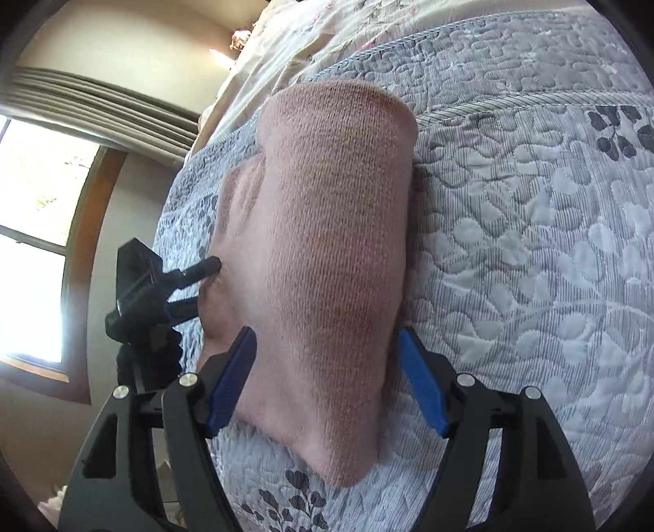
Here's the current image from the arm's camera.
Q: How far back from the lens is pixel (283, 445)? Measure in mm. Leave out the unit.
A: 180
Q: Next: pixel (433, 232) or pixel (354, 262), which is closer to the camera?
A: pixel (354, 262)
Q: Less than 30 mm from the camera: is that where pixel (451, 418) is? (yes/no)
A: no
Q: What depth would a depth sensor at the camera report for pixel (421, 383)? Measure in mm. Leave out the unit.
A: 84
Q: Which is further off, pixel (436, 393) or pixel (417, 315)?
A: pixel (417, 315)
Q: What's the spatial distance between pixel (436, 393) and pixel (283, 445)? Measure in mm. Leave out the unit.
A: 178
